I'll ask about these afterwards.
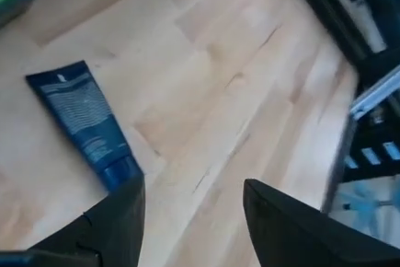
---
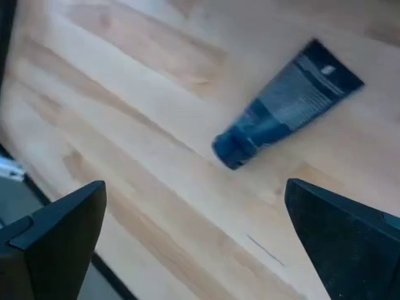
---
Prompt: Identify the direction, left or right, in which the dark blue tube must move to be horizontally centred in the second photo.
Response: left

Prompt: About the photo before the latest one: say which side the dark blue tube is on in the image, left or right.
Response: left

